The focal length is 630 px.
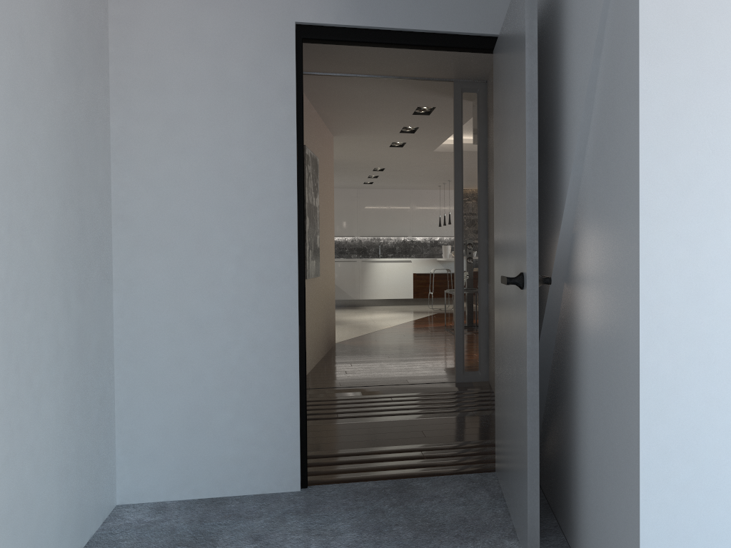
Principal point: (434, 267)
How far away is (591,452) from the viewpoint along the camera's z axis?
1959 mm

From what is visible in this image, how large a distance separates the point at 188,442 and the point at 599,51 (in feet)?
7.43

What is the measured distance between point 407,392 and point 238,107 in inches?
109

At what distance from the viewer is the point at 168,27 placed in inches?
106

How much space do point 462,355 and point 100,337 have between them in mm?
3180

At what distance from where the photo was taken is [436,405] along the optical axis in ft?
14.5

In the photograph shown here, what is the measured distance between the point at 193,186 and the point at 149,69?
522 mm

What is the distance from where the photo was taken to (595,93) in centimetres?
189

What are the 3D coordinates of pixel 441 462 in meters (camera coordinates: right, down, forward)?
(0.03, 0.99, 3.19)

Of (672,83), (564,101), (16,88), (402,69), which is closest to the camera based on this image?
(672,83)

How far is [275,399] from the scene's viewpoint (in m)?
2.79

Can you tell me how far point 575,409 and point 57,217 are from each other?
186 centimetres

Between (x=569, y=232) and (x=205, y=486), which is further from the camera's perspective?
(x=205, y=486)

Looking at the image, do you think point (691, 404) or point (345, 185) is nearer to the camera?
point (691, 404)

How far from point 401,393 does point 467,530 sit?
2.44 m

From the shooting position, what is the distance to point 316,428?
151 inches

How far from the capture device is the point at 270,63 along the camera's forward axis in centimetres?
276

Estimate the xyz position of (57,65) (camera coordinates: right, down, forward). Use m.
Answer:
(-1.26, -0.68, 2.09)

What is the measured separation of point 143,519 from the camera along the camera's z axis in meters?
2.52

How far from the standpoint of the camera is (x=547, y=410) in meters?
2.69

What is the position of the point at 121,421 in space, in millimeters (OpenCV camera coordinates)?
(-1334, 653, 2670)

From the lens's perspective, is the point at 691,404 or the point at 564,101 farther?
the point at 564,101

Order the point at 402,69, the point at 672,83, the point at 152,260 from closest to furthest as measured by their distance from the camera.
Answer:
the point at 672,83 → the point at 152,260 → the point at 402,69
